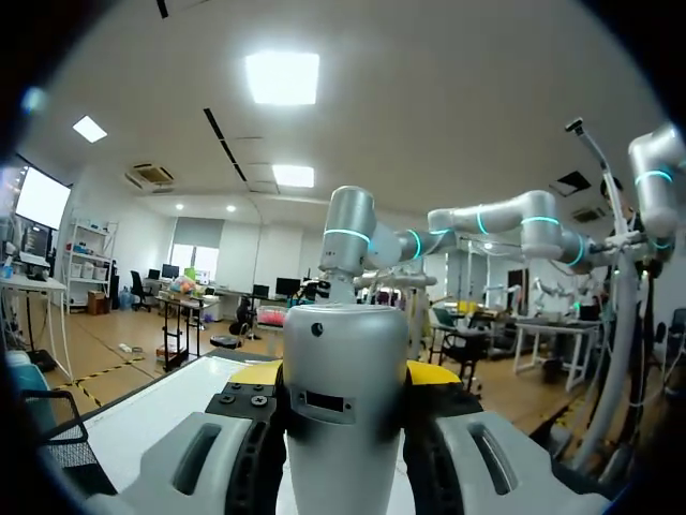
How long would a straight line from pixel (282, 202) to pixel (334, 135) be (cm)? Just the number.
206.0
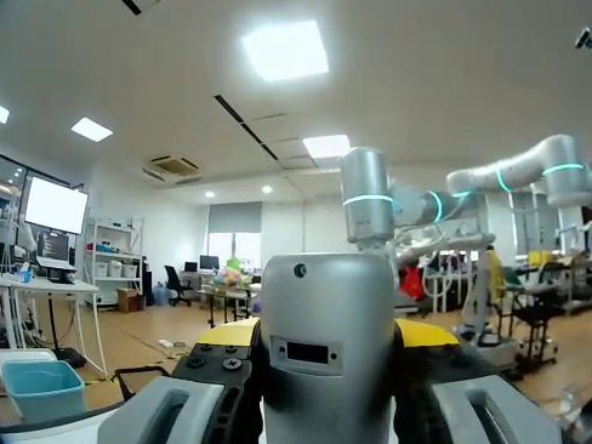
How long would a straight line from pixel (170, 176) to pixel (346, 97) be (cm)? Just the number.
373.8
